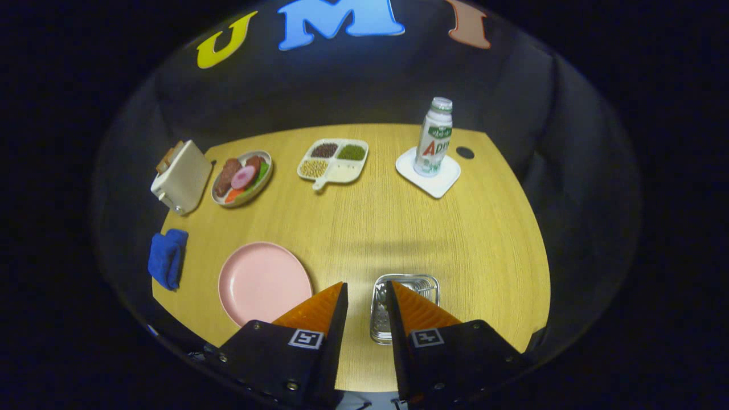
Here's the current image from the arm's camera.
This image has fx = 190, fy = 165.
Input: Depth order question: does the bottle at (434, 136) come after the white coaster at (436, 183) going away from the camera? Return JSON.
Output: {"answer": false}
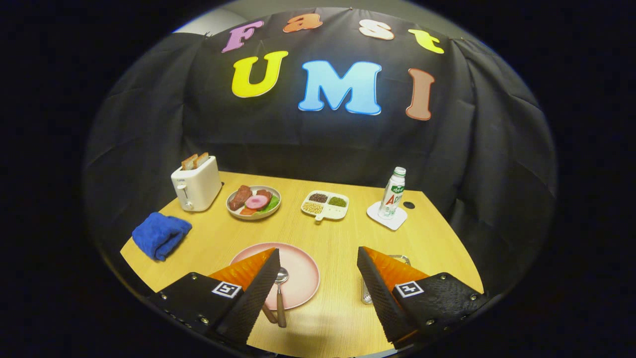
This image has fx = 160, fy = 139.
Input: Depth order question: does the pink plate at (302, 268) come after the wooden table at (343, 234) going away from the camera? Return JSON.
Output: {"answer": false}
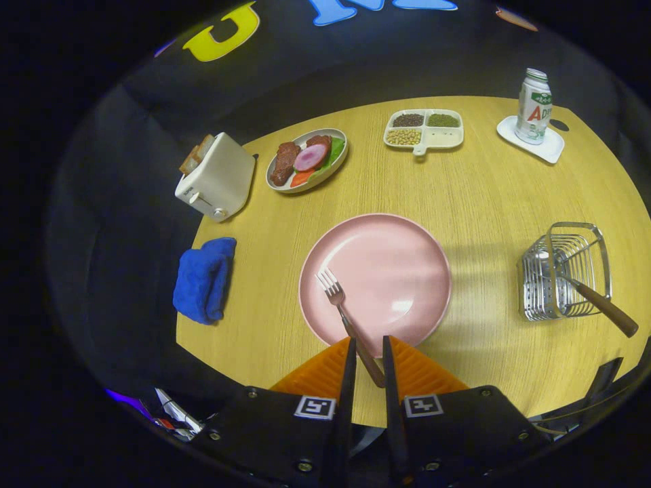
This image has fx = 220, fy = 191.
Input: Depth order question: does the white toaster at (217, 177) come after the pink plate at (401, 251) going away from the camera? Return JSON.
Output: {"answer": true}
